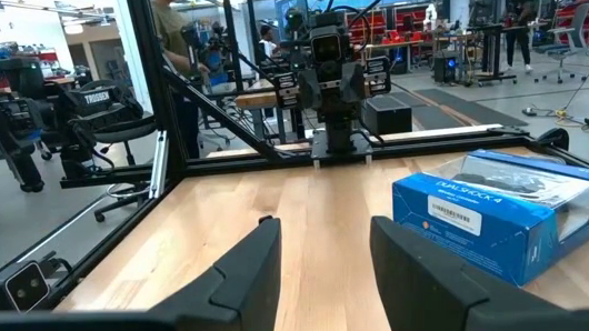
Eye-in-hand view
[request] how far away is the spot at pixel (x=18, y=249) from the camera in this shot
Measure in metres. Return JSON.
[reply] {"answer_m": 2.368}
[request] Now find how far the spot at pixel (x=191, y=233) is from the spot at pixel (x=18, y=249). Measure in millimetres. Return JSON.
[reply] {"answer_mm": 2518}
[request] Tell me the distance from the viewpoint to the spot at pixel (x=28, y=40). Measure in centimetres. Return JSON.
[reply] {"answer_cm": 467.9}
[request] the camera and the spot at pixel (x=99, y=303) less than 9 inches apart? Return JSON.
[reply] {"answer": false}
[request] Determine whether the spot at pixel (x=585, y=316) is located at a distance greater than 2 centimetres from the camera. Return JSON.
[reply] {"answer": true}
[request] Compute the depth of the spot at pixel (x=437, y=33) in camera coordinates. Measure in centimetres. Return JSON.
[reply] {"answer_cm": 549.3}
